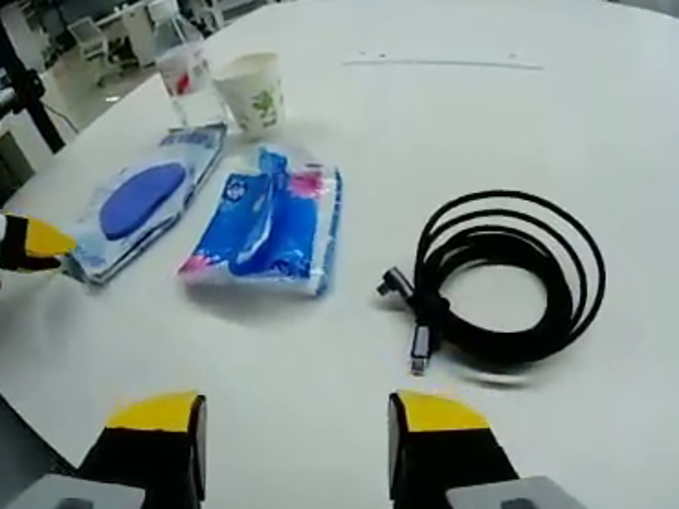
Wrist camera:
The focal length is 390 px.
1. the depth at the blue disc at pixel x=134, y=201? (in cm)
37.1 cm
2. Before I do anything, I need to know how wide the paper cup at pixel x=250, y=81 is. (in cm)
5.9 cm
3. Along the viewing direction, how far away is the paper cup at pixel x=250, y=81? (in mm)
369 mm
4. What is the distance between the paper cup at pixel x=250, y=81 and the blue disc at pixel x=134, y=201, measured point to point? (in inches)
6.6 in
